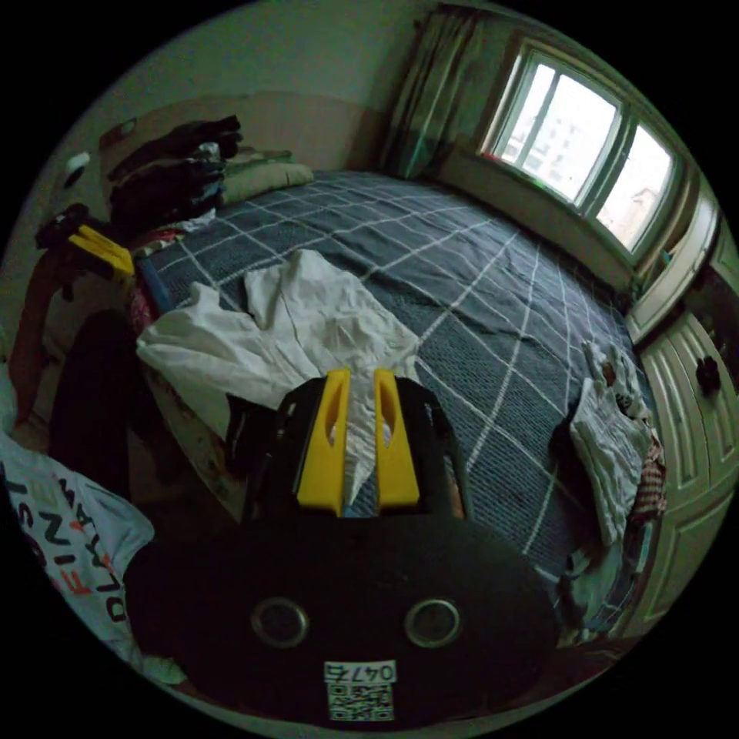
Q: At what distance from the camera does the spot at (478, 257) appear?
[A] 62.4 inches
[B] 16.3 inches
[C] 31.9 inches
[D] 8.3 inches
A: [C]
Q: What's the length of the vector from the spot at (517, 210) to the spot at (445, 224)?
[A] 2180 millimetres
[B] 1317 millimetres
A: [B]
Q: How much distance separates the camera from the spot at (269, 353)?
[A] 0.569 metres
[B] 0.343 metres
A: [B]
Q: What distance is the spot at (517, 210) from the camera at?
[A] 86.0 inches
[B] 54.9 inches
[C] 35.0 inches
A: [B]
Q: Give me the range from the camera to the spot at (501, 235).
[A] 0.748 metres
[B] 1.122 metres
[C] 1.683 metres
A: [B]
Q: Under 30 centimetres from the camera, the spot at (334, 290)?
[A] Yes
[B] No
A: [B]
